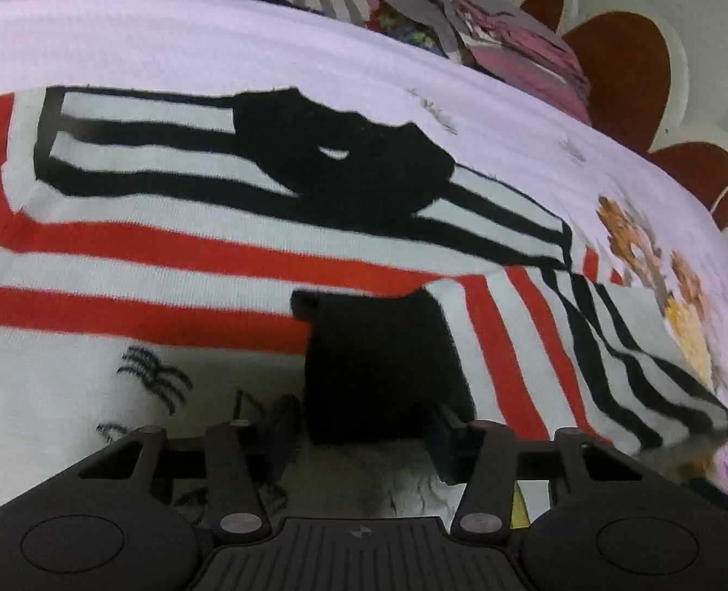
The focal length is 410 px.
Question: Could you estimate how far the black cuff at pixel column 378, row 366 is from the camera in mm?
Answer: Its depth is about 172mm.

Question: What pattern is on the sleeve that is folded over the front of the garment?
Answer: It has red and black stripes on a white background.

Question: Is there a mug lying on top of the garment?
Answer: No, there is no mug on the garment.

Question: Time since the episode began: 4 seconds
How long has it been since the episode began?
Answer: It has been 4 seconds since the episode began.

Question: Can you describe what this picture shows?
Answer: A striped top with black, white and red bands lies on a pale flowered sheet, with one sleeve folded across it and a black gripper at the bottom of the view.

